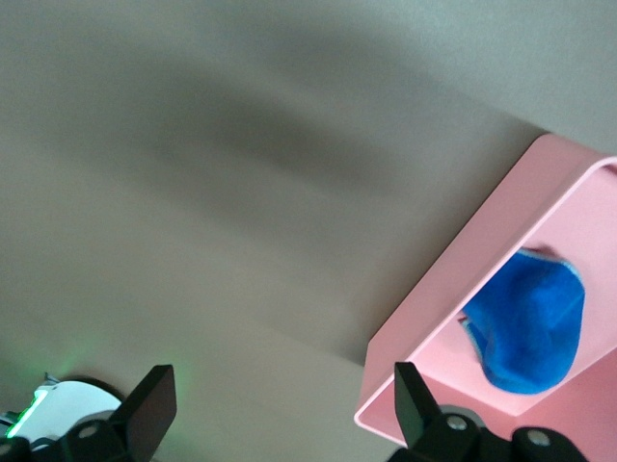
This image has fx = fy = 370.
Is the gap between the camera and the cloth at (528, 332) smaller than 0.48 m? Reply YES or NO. YES
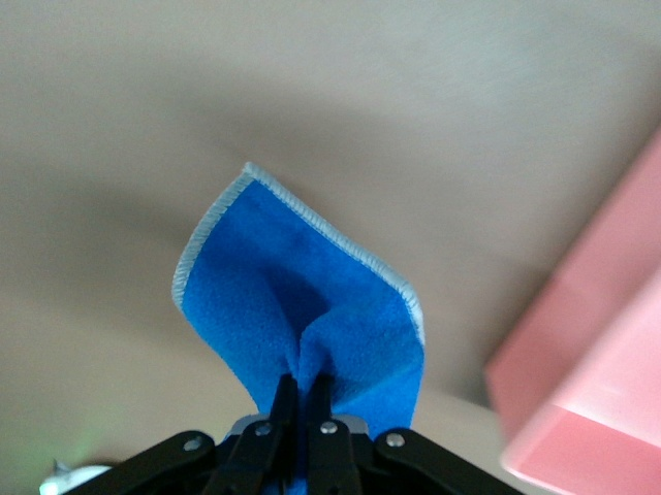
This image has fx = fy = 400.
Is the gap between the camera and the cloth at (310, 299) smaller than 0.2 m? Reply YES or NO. NO
